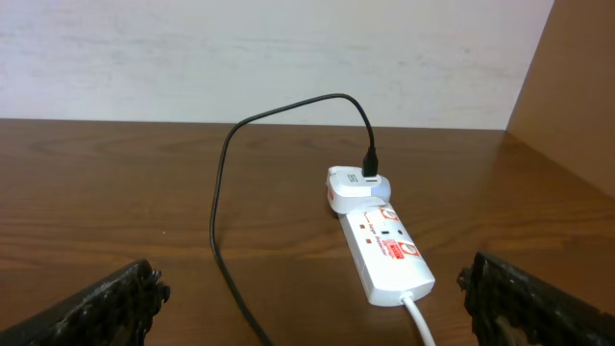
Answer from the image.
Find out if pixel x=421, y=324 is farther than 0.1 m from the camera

Yes

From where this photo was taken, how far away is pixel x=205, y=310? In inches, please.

Around 10.2 in

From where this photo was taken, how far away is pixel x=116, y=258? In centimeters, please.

Around 30.0 cm

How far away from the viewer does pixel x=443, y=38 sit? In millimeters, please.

Around 567 mm

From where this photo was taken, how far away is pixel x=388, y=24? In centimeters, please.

Around 54.5 cm

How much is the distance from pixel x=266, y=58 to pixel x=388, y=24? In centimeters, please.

Around 22.3 cm

